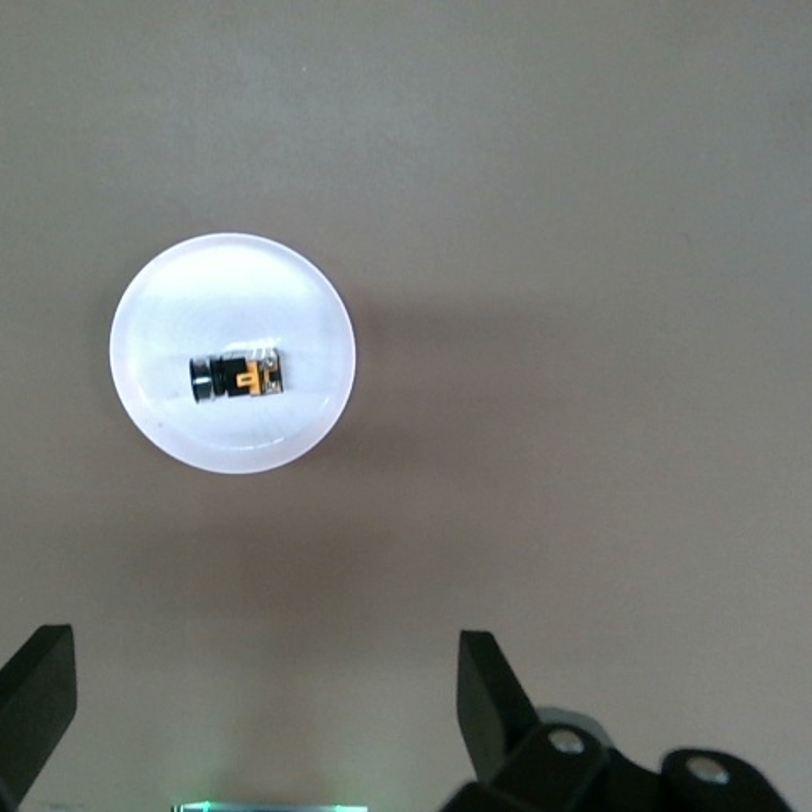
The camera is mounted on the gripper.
Looking at this frame, should the TCP go left to align with the switch near (235, 378)? Yes or no?
yes
